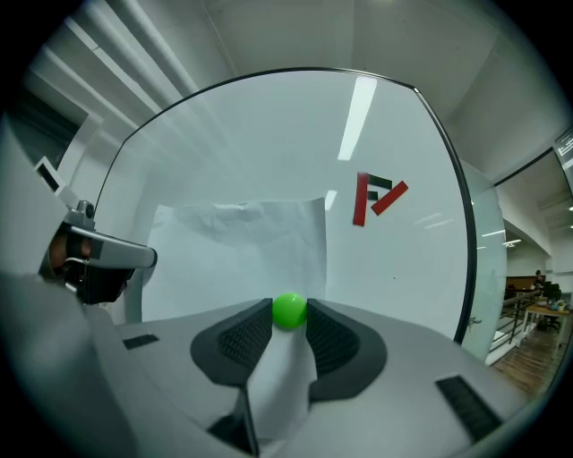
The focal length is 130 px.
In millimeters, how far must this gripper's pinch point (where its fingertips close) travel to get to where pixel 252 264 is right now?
35

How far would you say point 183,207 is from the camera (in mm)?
145

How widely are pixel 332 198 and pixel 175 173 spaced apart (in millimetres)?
230

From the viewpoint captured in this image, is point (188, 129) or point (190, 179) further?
point (188, 129)

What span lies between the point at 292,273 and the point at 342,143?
0.492 ft

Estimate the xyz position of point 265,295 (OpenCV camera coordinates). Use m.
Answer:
(-0.020, 0.060, 0.115)

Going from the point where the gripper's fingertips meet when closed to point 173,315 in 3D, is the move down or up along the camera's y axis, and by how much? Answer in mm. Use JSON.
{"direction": "down", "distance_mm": 48}

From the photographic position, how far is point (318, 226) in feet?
0.384

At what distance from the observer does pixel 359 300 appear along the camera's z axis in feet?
0.324

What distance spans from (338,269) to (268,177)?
0.372 feet

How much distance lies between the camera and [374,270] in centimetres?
10.2

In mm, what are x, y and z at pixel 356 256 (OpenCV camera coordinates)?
(59, 23, 107)

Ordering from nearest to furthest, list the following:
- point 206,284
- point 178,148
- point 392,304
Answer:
point 392,304 < point 206,284 < point 178,148

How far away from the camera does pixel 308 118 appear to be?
15.0 cm

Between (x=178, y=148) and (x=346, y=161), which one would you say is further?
(x=178, y=148)

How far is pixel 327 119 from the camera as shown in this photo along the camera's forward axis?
14.5cm

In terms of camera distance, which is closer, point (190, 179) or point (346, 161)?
point (346, 161)

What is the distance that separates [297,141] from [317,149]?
2.7cm

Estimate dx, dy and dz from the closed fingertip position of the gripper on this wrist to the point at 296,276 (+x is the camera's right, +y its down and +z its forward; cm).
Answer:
(1.5, -1.3, 0.4)

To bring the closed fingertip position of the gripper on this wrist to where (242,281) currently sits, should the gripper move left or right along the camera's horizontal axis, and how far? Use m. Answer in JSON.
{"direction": "left", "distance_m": 0.035}

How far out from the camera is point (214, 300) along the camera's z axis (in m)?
0.125

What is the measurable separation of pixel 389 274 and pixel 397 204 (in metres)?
0.068

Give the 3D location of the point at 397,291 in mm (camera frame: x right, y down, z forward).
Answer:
(97, 55, 94)

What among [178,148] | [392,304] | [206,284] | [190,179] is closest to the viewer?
[392,304]

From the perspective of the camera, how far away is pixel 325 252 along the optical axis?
0.112 metres

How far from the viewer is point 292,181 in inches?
5.17

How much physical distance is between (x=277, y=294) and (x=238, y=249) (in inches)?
2.15
